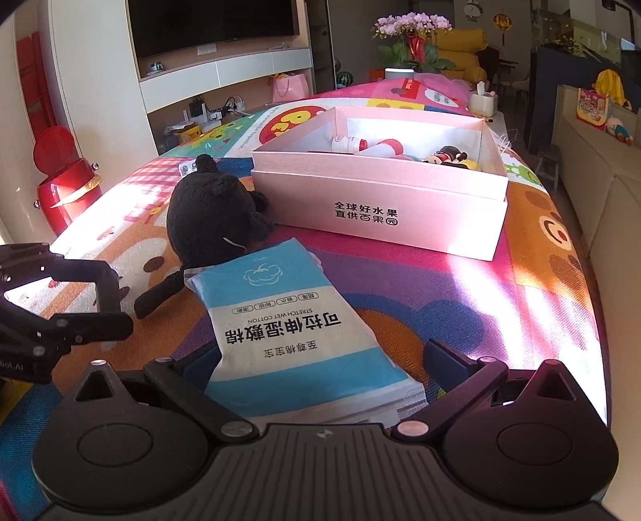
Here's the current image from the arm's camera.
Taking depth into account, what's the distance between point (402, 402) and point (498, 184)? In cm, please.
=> About 14.8 cm
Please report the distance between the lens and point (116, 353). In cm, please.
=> About 16.4 cm
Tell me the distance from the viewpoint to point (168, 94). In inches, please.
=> About 52.8 in
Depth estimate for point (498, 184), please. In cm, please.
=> About 16.5 cm
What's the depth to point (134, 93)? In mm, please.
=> About 1128 mm
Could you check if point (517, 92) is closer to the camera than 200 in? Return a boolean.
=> True
